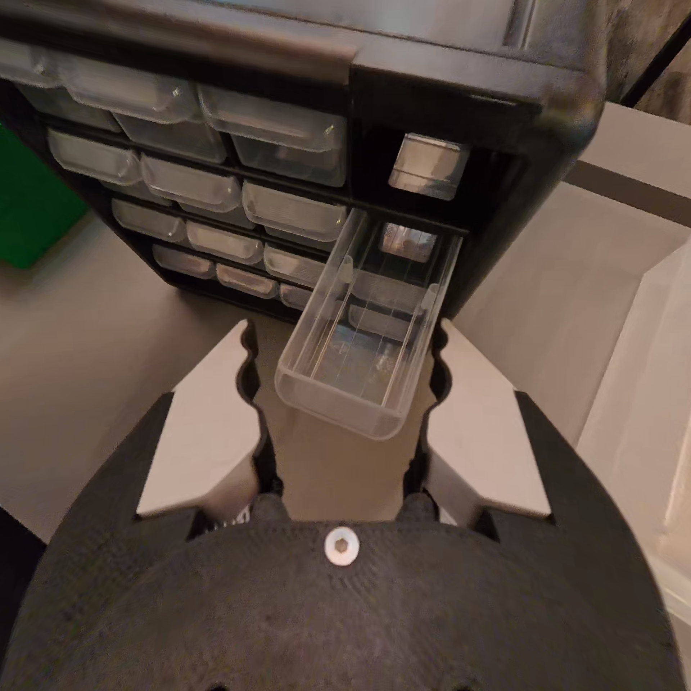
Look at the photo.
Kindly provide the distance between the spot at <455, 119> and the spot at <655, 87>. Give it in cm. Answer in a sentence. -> The real-world distance between the spot at <455, 119> and the spot at <655, 87> is approximately 248.5 cm.
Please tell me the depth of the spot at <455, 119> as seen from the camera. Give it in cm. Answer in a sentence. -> From the lens, the spot at <455, 119> is about 8.2 cm away.
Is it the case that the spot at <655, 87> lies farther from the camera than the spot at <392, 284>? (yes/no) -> Yes.
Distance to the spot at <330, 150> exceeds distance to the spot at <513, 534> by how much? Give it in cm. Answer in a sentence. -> The spot at <330, 150> is more remote from the camera than the spot at <513, 534> by 5.5 cm.
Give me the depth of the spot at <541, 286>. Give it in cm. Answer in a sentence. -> The estimated depth of the spot at <541, 286> from the camera is 30.2 cm.
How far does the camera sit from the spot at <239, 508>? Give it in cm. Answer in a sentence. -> The camera is separated from the spot at <239, 508> by 6.9 cm.
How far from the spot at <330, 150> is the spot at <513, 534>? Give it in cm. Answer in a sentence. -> The estimated distance from the spot at <330, 150> to the spot at <513, 534> is 12.8 cm.
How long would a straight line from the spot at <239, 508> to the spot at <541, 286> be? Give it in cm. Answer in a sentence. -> Between the spot at <239, 508> and the spot at <541, 286>, the distance is 34.2 cm.
